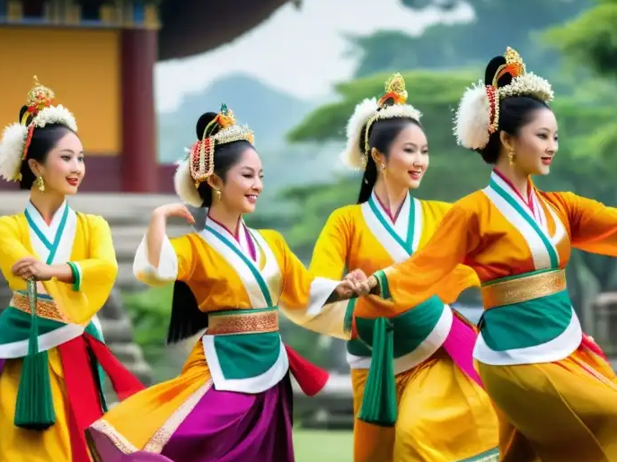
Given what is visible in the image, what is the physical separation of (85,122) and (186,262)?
124ft

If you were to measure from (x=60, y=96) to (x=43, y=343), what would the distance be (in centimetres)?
3690

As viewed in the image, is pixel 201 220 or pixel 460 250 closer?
pixel 460 250

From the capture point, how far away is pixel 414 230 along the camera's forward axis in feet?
48.1

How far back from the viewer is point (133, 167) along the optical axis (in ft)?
168

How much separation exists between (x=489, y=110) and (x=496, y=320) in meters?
0.84

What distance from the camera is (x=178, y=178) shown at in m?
14.1

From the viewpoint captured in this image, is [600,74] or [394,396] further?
[600,74]

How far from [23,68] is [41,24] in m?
0.70

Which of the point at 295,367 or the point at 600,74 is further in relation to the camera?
the point at 600,74

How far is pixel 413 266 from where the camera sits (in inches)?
512

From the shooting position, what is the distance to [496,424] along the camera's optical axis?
14.1m

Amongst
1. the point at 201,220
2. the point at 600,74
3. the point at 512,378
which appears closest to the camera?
the point at 512,378

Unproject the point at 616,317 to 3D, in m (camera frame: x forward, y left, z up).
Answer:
(35.93, -3.12, -0.87)

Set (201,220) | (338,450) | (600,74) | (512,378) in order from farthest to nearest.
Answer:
(201,220), (600,74), (338,450), (512,378)

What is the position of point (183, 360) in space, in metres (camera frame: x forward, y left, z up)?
(41.46, 1.46, -1.51)

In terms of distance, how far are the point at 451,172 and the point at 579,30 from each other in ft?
144

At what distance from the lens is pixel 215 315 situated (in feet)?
44.6

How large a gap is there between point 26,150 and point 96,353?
34.8 inches

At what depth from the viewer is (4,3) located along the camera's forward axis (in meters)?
50.8

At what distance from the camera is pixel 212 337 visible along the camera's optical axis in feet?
44.5

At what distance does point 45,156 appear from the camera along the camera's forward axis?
1447 centimetres

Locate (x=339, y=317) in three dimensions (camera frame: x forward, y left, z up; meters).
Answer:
(14.19, -0.13, -0.34)
